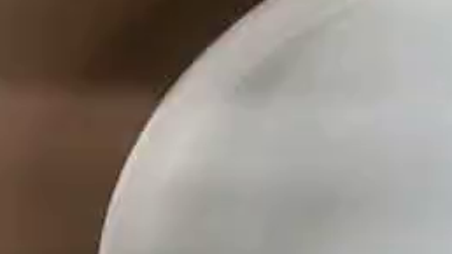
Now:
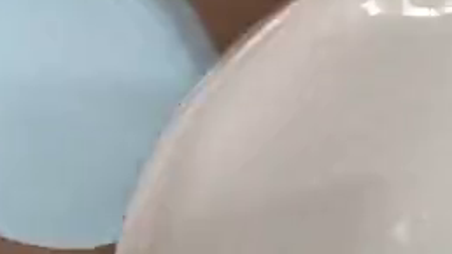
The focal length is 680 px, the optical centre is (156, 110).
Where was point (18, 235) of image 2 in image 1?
out of view
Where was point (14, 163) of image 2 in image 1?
out of view
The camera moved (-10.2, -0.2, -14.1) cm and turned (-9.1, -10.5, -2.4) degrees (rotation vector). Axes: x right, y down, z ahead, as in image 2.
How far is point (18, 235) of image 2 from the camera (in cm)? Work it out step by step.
Match in image 1: out of view, so can't triangulate
Estimated depth ≈ 37.3 cm
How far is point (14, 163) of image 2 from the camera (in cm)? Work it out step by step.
Match in image 1: out of view, so can't triangulate
Estimated depth ≈ 34.7 cm
